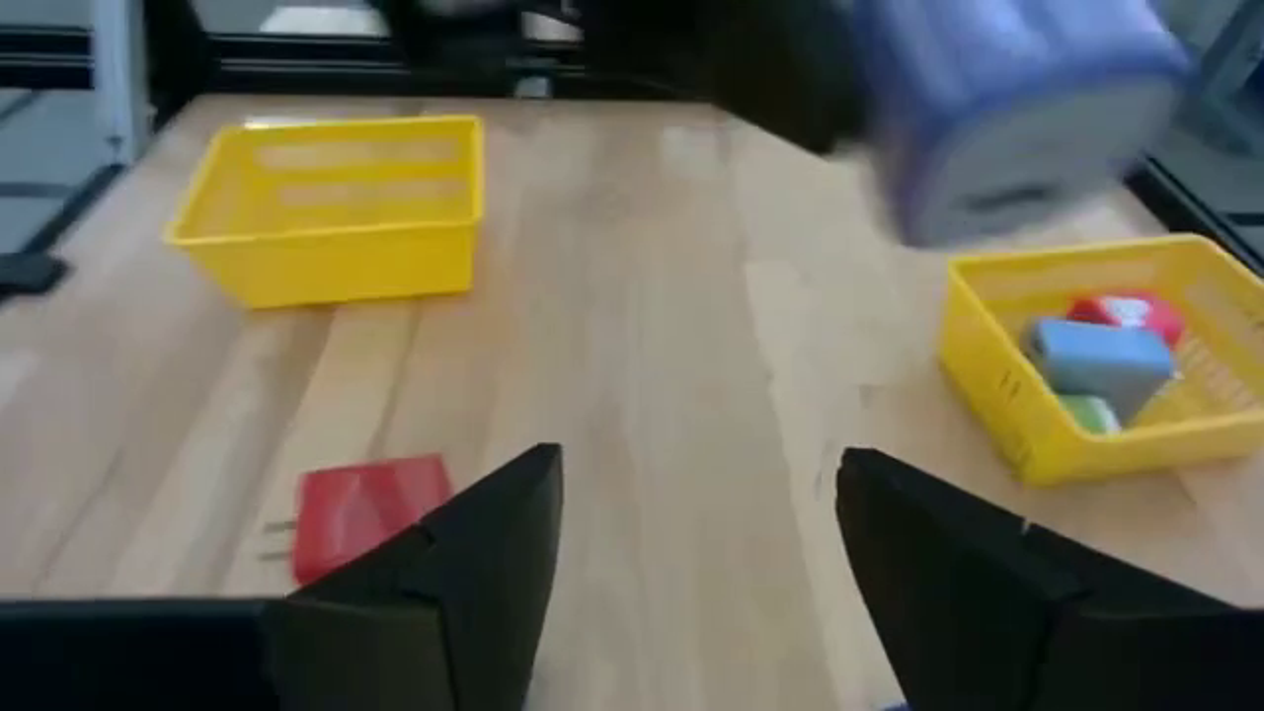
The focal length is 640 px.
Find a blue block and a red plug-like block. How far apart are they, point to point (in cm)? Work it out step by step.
Blue block: pixel (1103, 362), depth ~ 28.5 cm
Red plug-like block: pixel (1130, 309), depth ~ 32.4 cm
Offset across the image ~ 5.1 cm
Depth offset = 32.4 - 28.5 = 3.9 cm
Distance = sqrt(offset across the image**2 + depth offset**2) = sqrt(5.1**2 + 3.9**2) = 6.4 cm
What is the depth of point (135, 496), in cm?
27.4
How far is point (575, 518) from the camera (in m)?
0.274
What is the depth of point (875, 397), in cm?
32.4
